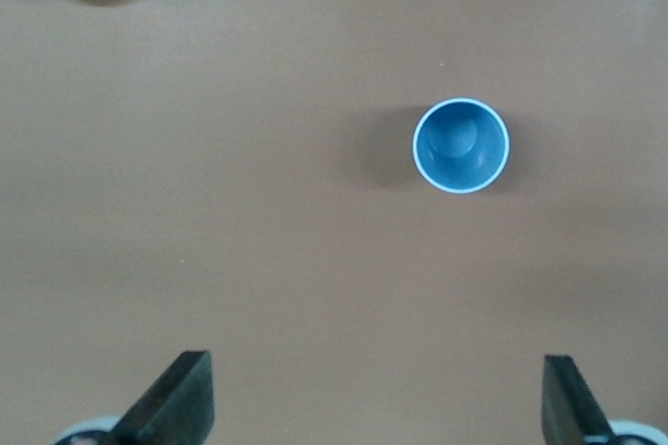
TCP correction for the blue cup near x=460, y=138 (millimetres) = right by 55, up by 38
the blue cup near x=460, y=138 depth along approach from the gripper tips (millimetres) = 402
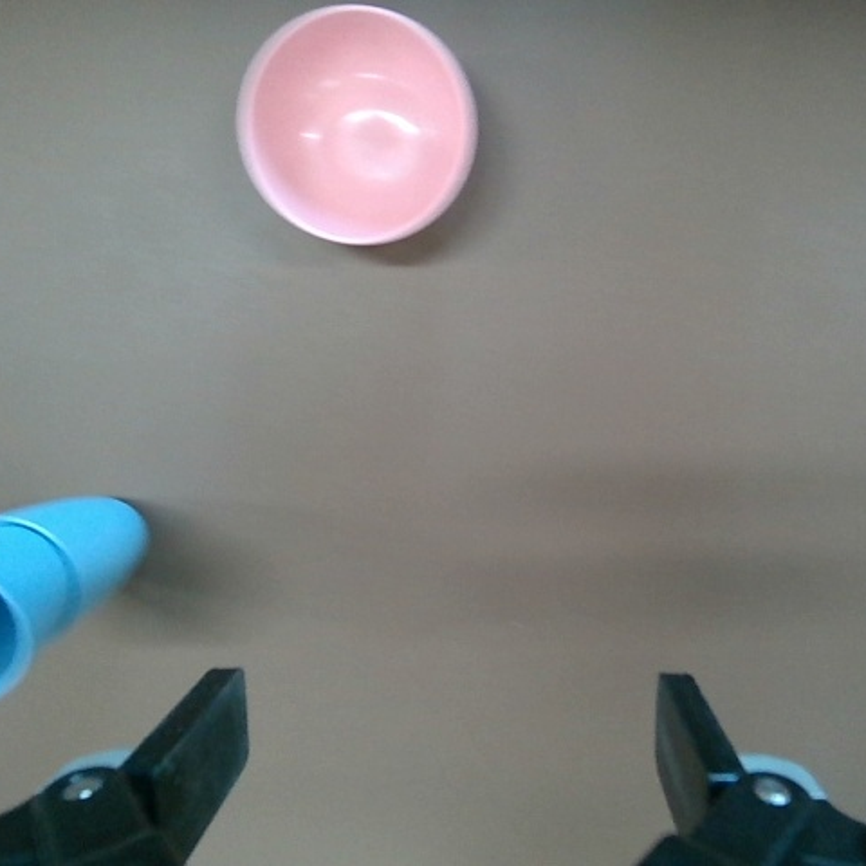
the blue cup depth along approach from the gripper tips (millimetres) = 190
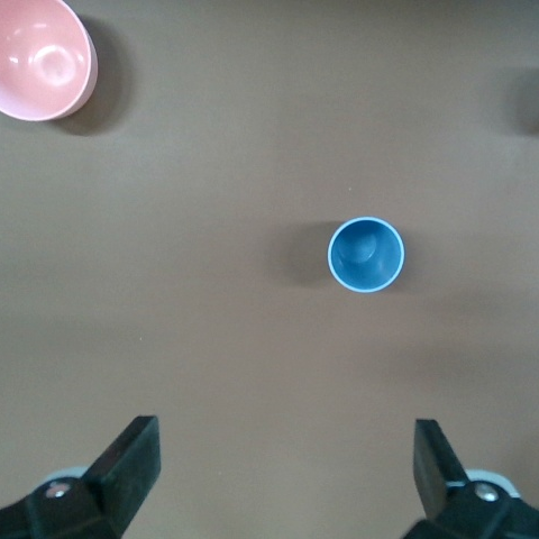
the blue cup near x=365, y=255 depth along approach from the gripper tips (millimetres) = 392
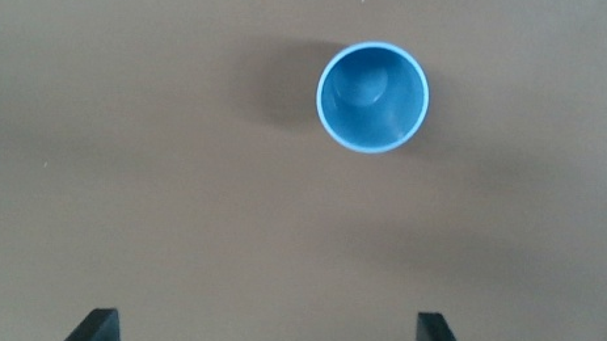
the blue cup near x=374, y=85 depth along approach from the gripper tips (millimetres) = 299
